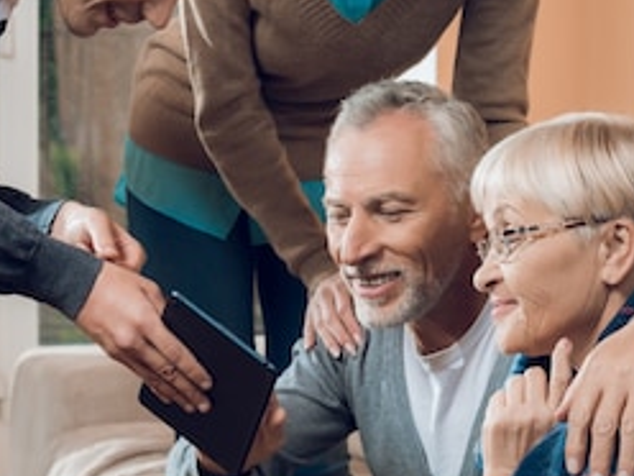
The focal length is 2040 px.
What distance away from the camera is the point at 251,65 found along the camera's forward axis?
8.76ft

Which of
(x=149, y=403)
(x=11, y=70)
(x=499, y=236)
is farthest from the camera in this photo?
(x=11, y=70)

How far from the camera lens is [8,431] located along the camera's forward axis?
4.15 meters

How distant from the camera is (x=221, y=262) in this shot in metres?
2.79

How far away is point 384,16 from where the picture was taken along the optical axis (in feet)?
8.77

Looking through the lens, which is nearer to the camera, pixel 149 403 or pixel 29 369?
pixel 149 403

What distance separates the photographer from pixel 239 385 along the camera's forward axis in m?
2.11

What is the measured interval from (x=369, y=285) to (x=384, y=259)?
34 mm

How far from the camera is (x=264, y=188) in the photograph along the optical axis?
8.57ft

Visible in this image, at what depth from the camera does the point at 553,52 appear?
4690 mm

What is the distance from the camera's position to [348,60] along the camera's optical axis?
2703 millimetres

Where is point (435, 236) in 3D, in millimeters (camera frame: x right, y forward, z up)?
(133, 2297, 2)

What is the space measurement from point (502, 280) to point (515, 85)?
0.92 metres

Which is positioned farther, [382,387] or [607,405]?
[382,387]

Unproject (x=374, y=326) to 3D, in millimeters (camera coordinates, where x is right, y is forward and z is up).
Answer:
(65, 2320, -100)

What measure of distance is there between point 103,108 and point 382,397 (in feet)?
7.72

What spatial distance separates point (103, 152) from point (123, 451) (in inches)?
45.6

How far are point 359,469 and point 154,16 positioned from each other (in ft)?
6.36

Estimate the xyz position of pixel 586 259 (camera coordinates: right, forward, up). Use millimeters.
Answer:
(230, 1761, -18)

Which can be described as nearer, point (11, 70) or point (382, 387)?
point (382, 387)

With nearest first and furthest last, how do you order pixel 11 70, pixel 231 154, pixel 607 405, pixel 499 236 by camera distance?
pixel 607 405 → pixel 499 236 → pixel 231 154 → pixel 11 70

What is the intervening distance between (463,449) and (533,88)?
2.50m

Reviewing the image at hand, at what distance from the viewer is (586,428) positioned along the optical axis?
153cm
